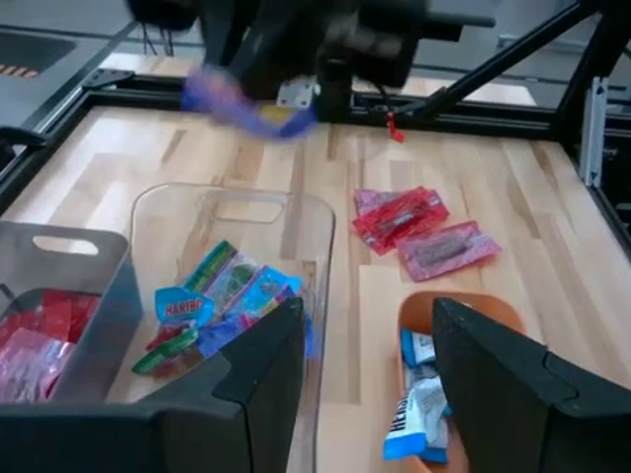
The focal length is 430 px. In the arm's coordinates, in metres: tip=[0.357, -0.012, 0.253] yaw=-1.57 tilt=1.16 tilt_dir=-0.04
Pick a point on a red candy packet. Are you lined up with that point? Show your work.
Red candy packet: pixel (437, 251)
Spot straight below the gripper: below the picture
Offset right in the picture ~ 0.125 m
Offset up in the picture ~ 0.269 m
Picture right, in the arm's axes = (cos(yaw), sin(yaw)) = (cos(-1.57), sin(-1.57)) = (0.001, -1.000)
Picture up, in the arm's axes = (-sin(yaw), cos(yaw)) = (1.000, 0.001)
Move = offset right * picture right + offset up * picture up = 0.125 * (0.001, -1.000) + 0.269 * (1.000, 0.001) = (0.269, -0.125) m
New position = tip + move = (0.357, -0.012) + (0.269, -0.125) = (0.626, -0.137) m
Length of the move = sqrt(0.269**2 + (-0.125)**2) = 0.297 m
Lined up (within 0.02 m)? 0.297 >= 0.02, so no
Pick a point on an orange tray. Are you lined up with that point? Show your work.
Orange tray: pixel (416, 308)
Spot straight below the gripper: below the picture
Offset right in the picture ~ 0.079 m
Offset up in the picture ~ 0.163 m
Picture right, in the arm's axes = (cos(yaw), sin(yaw)) = (cos(-1.57), sin(-1.57)) = (0.001, -1.000)
Picture up, in the arm's axes = (-sin(yaw), cos(yaw)) = (1.000, 0.001)
Move = offset right * picture right + offset up * picture up = 0.079 * (0.001, -1.000) + 0.163 * (1.000, 0.001) = (0.163, -0.079) m
New position = tip + move = (0.357, -0.012) + (0.163, -0.079) = (0.520, -0.091) m
Length of the move = sqrt(0.163**2 + (-0.079)**2) = 0.181 m
Lined up (within 0.02 m)? 0.181 >= 0.02, so no
